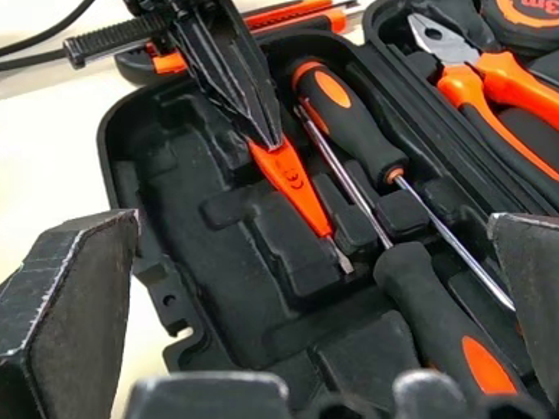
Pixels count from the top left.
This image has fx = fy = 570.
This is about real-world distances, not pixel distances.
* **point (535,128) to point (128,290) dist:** 21.9 centimetres.
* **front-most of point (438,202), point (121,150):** Point (438,202).
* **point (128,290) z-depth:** 9.6 centimetres.
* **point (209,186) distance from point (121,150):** 4.6 centimetres.
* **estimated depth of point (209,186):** 27.1 centimetres.
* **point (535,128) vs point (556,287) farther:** Point (535,128).
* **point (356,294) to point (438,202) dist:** 5.1 centimetres.
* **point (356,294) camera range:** 22.9 centimetres.
